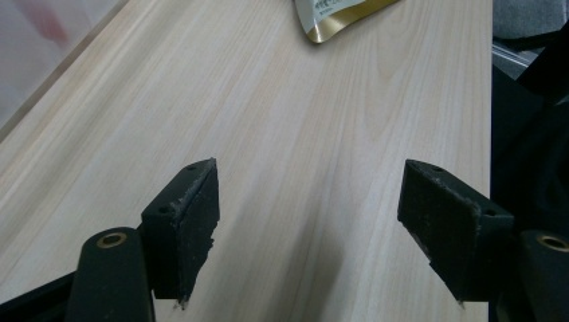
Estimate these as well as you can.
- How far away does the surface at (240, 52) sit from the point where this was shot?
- Close to 16.4 centimeters.
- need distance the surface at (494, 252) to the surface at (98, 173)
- It comes to 14.3 centimeters.
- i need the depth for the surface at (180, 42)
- Roughly 16.0 centimeters.
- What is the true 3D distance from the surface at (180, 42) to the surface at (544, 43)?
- I get 158.5 centimeters.
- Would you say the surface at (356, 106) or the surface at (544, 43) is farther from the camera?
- the surface at (544, 43)
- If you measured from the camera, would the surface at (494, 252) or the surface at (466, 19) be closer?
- The surface at (494, 252) is closer.
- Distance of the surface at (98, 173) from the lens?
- I'd say 12.5 centimeters.
